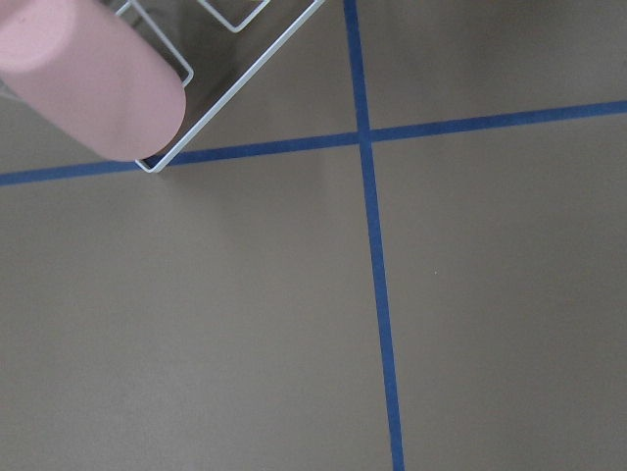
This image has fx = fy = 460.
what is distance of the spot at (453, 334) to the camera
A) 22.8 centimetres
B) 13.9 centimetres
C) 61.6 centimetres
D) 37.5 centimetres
D)

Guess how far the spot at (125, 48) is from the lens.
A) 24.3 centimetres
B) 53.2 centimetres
A)

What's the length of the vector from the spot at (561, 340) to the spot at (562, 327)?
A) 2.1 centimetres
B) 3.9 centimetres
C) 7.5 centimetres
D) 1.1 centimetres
D)

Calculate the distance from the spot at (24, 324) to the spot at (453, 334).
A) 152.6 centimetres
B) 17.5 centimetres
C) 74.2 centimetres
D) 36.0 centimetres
D)

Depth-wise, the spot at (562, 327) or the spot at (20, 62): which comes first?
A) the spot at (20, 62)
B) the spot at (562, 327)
A)

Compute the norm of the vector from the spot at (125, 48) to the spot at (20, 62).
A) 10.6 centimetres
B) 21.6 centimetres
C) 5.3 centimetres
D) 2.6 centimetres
C)

